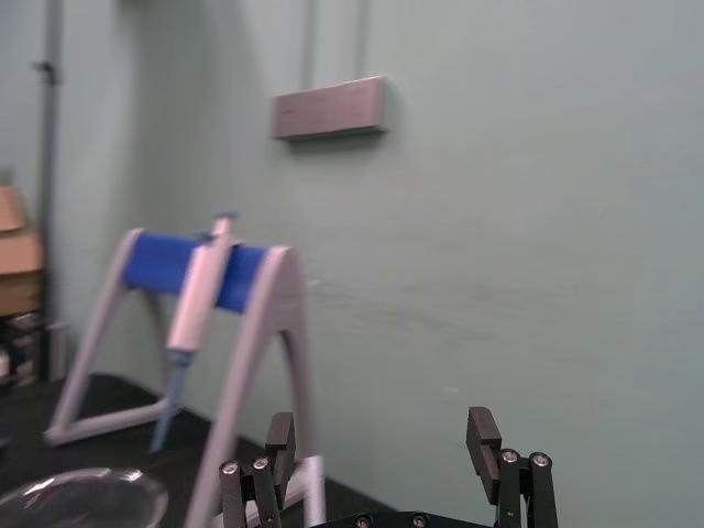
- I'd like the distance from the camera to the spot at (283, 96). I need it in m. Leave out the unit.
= 0.883
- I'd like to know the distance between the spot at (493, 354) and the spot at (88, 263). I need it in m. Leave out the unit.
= 1.427
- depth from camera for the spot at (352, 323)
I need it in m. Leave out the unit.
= 0.832
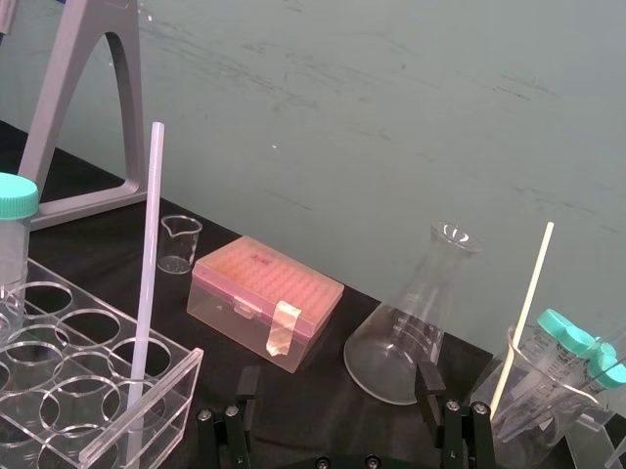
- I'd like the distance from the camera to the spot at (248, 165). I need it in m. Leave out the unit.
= 0.770
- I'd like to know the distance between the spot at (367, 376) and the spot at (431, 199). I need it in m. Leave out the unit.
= 0.418
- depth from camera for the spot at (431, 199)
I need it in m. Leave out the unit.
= 0.670
